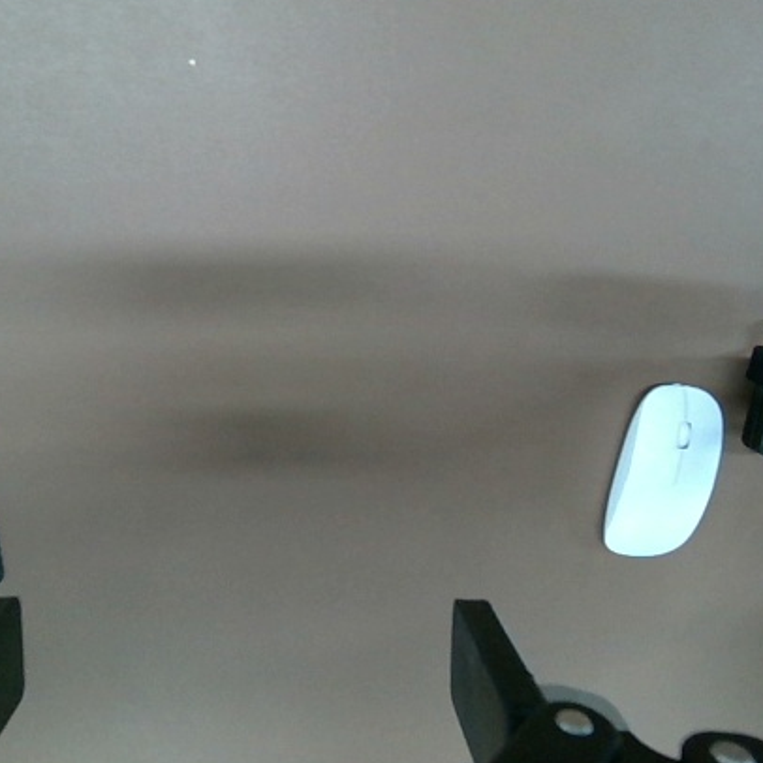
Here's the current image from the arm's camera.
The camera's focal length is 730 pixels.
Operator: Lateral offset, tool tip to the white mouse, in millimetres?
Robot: Right 242 mm.
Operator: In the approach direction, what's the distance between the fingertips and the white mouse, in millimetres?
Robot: 276 mm.
